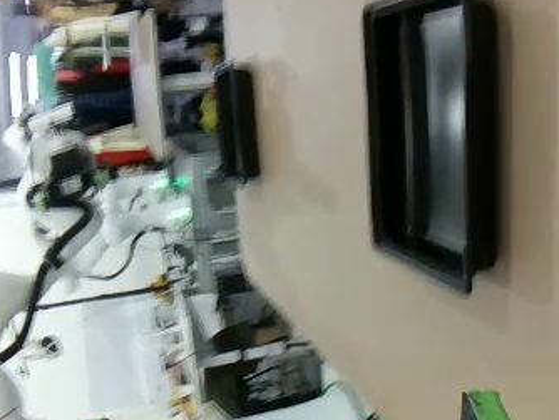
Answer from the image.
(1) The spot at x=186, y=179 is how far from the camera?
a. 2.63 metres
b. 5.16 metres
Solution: a. 2.63 metres
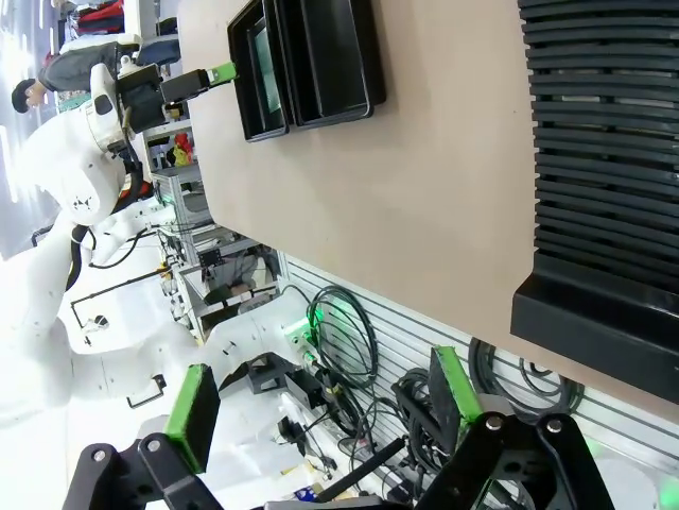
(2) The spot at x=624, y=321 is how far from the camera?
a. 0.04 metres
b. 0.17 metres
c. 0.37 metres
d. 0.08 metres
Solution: b. 0.17 metres
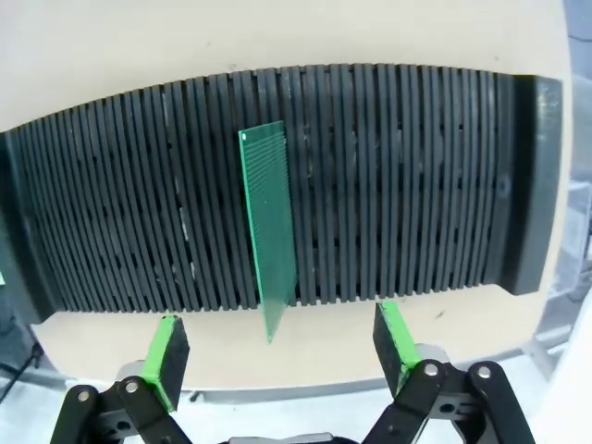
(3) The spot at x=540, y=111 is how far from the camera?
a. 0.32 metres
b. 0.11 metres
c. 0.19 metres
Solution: c. 0.19 metres
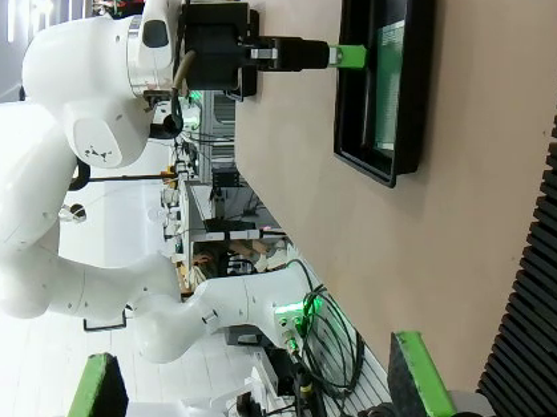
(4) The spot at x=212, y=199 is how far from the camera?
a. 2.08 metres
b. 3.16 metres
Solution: b. 3.16 metres
